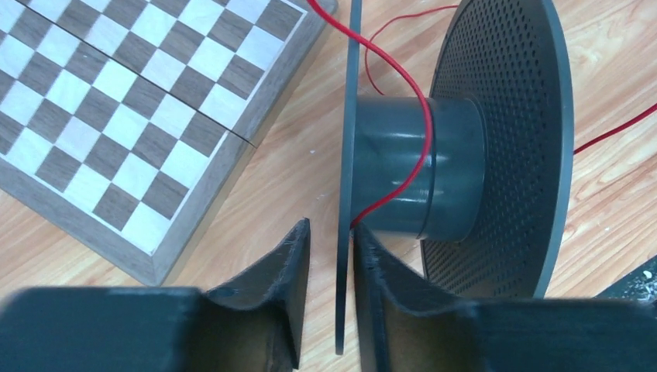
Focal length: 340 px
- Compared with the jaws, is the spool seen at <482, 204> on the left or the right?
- Right
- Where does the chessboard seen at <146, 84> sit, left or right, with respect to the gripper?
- Left
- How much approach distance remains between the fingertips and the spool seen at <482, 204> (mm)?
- Roughly 17 mm
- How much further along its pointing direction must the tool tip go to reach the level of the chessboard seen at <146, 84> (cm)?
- Roughly 16.5 cm
